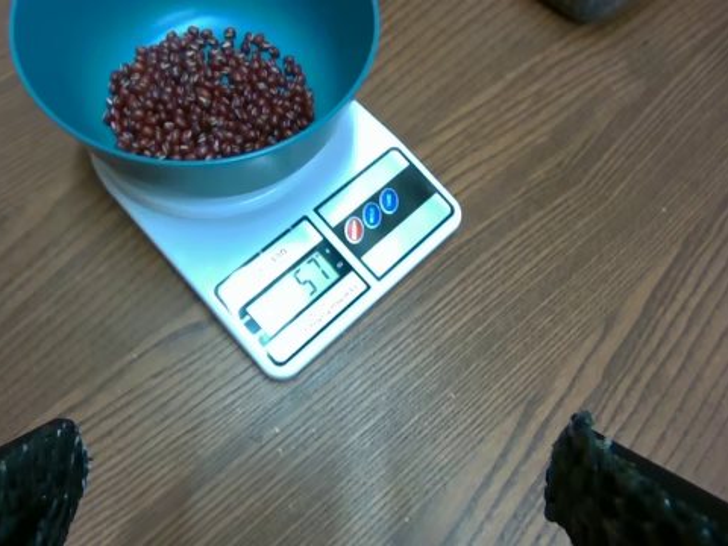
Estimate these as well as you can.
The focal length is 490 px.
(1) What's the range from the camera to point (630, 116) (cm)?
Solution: The camera is 36.5 cm from point (630, 116).
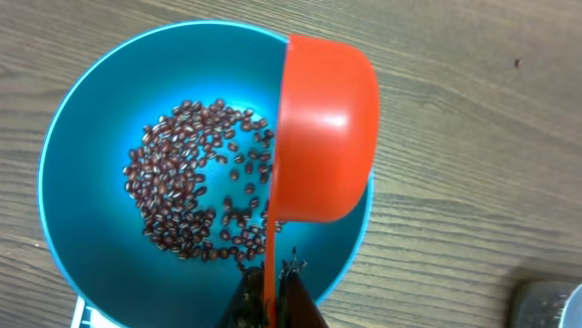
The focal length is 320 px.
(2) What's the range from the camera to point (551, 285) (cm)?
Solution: The camera is 26.4 cm from point (551, 285).
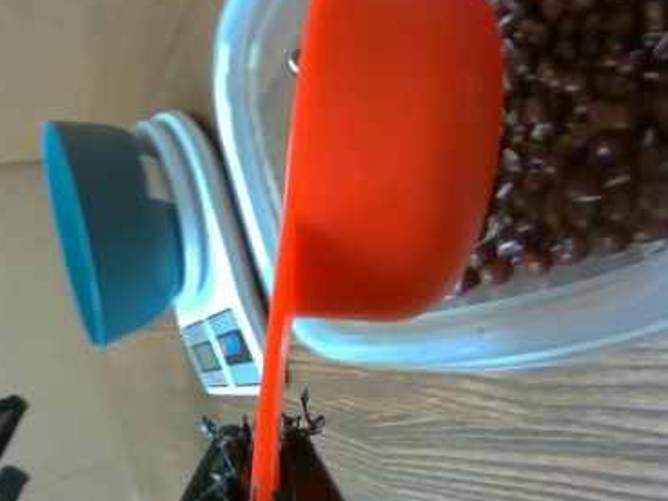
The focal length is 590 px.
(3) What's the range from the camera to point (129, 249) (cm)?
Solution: The camera is 35.4 cm from point (129, 249).
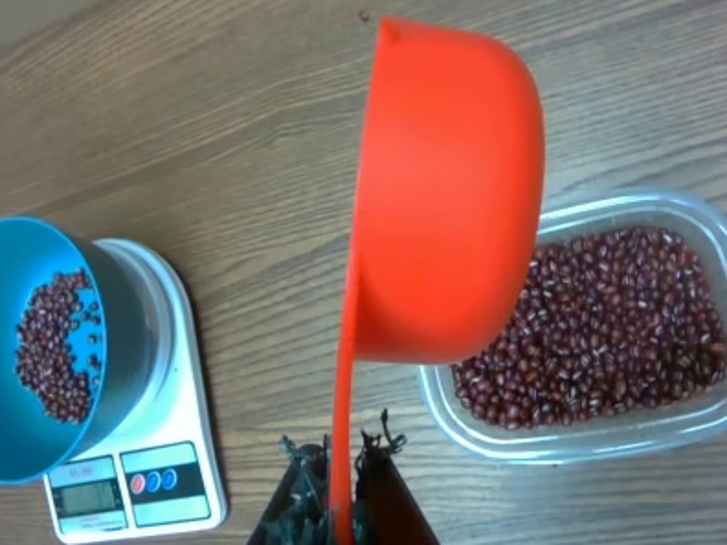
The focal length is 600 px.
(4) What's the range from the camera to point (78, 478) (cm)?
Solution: The camera is 44.7 cm from point (78, 478).
